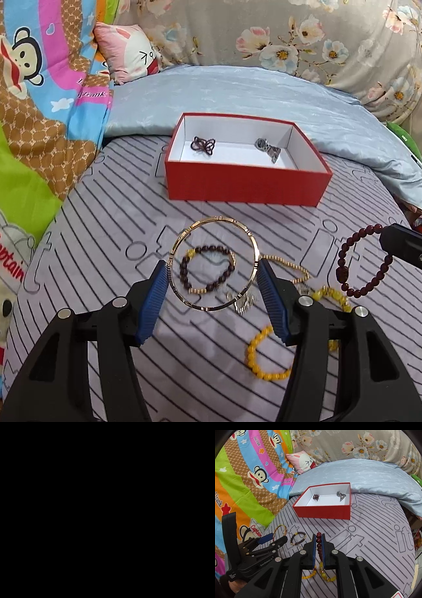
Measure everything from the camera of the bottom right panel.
what depth is pixel 270,466 at
I need it in inches.
19.9

Distance, pixel 354,541 to pixel 297,481 in inches?
25.5

distance camera pixel 297,481
I need it in inches.
25.4

camera to pixel 296,473 distance pls
I need it in inches.
32.4

Depth reading at pixel 289,474 in inches?
28.0

how about pixel 354,541, is it farther than 20 inches from the camera
Return a boolean.
false

How far is pixel 374,541 from pixel 296,473 in inches?
38.3

Can you see whether pixel 260,556 or pixel 374,541 is farther from the camera?
pixel 374,541

